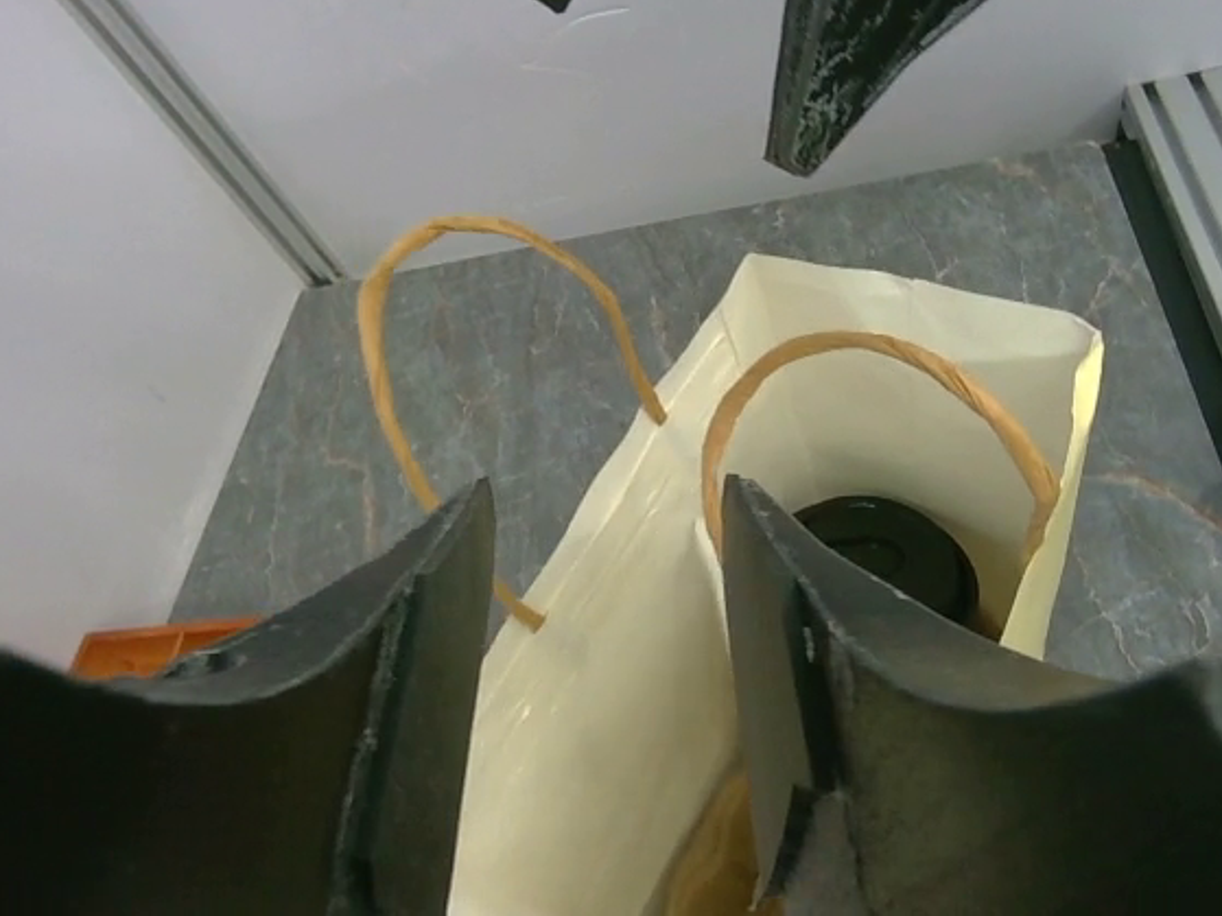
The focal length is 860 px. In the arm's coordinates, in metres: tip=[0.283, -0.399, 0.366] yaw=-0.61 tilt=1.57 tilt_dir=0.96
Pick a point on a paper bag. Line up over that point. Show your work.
Paper bag: pixel (606, 742)
Spot straight below the gripper: (879, 873)
Error right in the picture ≈ -0.068 m
Error up in the picture ≈ 0.017 m
Picture right, in the arm's axes = (cos(yaw), sin(yaw)) = (cos(-0.61), sin(-0.61)) = (0.820, -0.573)
Picture up, in the arm's axes = (-sin(yaw), cos(yaw)) = (0.573, 0.820)
Move = error right * picture right + error up * picture up = -0.068 * (0.820, -0.573) + 0.017 * (0.573, 0.820) = (-0.046, 0.053) m
Goal = tip + move = (0.283, -0.399) + (-0.046, 0.053) = (0.237, -0.346) m
Distance to move = sqrt((-0.046)^2 + 0.053^2) = 0.070 m
Lined up before the move (within 0.02 m)? 0.070 >= 0.02, so no
